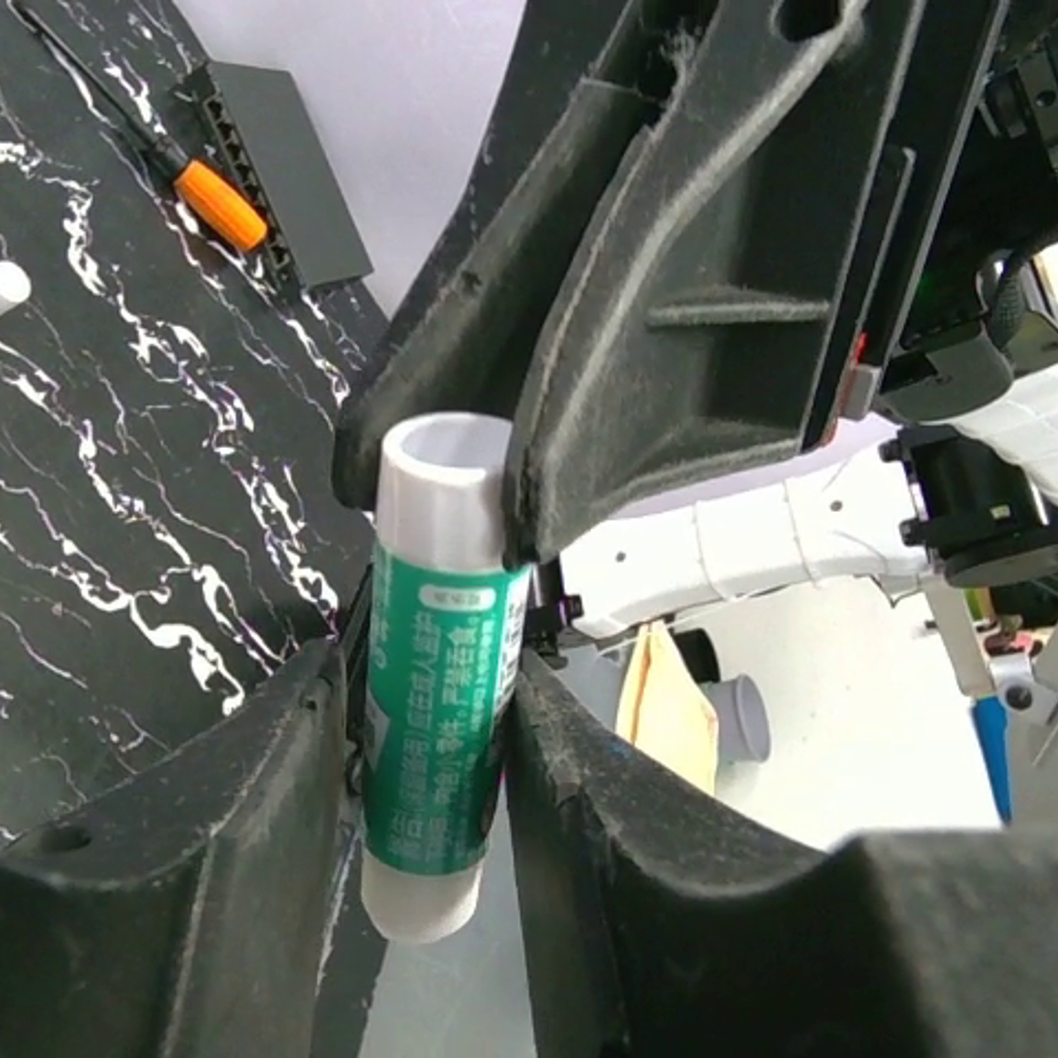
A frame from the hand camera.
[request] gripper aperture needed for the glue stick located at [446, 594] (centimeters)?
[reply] 1.9 centimeters
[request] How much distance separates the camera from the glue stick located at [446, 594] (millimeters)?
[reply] 113 millimeters
